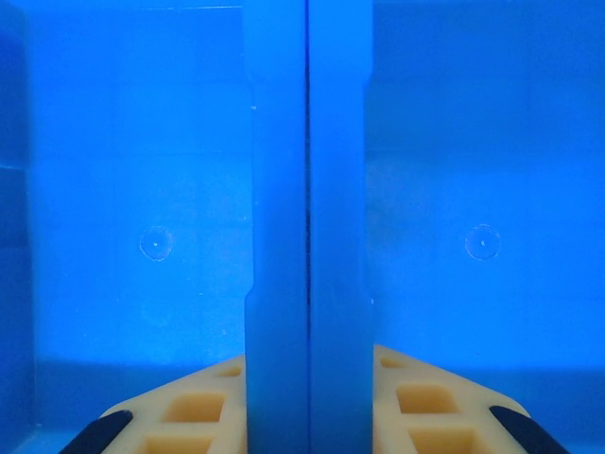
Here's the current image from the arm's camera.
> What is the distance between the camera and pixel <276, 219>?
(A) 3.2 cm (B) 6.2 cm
(B) 6.2 cm
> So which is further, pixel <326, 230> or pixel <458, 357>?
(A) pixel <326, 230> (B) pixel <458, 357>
(B) pixel <458, 357>
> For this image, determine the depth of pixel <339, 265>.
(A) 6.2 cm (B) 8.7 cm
(A) 6.2 cm
